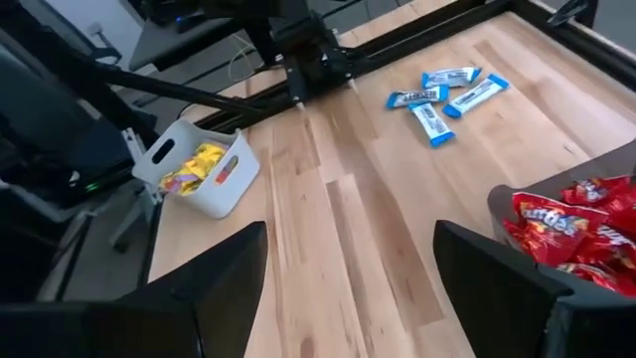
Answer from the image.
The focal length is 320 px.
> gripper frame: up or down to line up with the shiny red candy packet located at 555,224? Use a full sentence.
To aim directly at the shiny red candy packet located at 555,224, the end effector must shift, in its own frame, down.
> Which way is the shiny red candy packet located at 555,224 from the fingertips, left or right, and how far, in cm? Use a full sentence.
The side offset from the fingertips to the shiny red candy packet located at 555,224 works out to 19 cm right.
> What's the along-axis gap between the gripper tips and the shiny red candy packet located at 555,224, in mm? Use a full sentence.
For the fingertips to be even with the shiny red candy packet located at 555,224, the arm must advance 154 mm.
